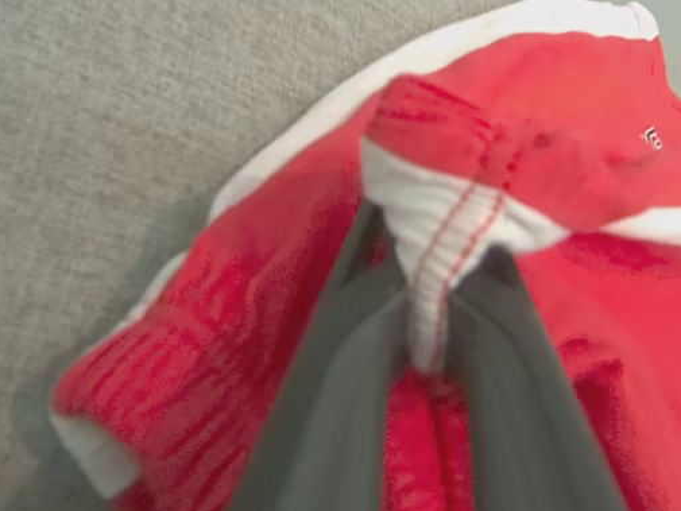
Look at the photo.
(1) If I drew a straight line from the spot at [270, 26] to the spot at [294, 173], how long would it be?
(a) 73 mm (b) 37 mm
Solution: (b)
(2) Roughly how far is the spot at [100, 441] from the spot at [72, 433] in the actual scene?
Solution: 4 mm
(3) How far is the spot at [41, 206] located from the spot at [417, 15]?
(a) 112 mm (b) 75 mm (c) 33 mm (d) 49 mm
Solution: (a)
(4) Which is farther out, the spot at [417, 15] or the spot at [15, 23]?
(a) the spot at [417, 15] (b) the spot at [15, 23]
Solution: (a)
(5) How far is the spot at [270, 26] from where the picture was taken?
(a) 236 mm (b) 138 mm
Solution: (b)
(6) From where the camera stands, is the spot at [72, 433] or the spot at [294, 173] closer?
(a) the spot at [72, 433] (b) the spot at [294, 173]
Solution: (a)
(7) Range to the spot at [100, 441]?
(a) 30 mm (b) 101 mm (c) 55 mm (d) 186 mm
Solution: (b)
